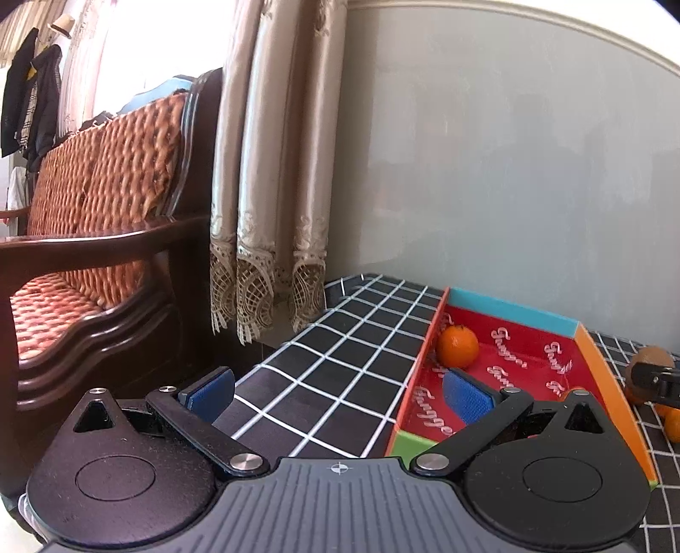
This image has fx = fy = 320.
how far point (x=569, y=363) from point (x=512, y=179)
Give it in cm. 30.4
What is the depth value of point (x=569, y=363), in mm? 278
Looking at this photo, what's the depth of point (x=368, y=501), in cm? 4.9
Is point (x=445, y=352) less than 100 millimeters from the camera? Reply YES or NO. NO.
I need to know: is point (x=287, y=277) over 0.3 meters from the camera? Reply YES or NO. YES.
